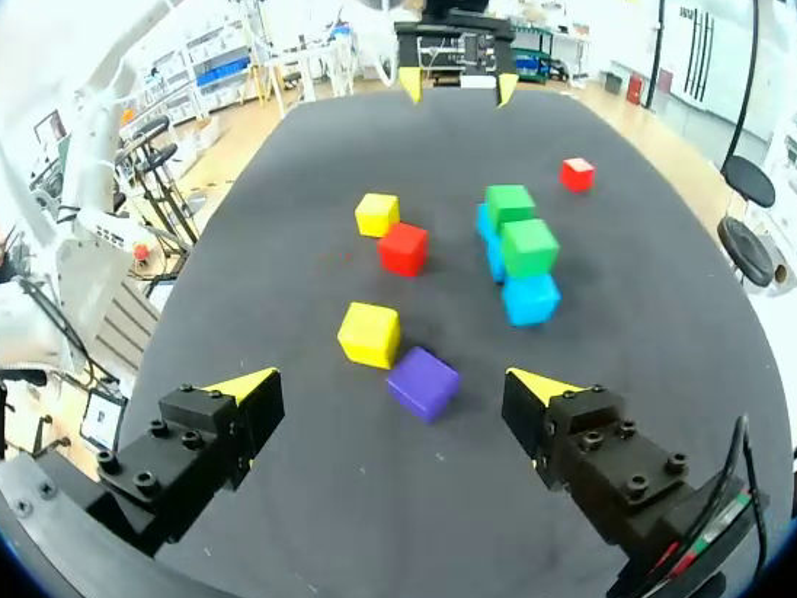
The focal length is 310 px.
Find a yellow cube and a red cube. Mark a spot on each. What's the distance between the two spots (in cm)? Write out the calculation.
Yellow cube: at (375, 211), depth ≈ 27.2 cm
Red cube: at (402, 248), depth ≈ 23.8 cm
Difference across the image ≈ 4.2 cm
Depth difference = 27.2 - 23.8 = 3.4 cm
Straight-line distance = √(difference across the image² + depth difference²) = √(4.2² + 3.4²) = 5.4 cm
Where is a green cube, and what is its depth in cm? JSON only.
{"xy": [528, 240], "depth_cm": 19.3}
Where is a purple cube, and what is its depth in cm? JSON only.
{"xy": [421, 381], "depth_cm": 16.5}
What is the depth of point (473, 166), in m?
0.37
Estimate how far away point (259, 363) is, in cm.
21.0
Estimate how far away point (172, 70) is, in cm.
285.7
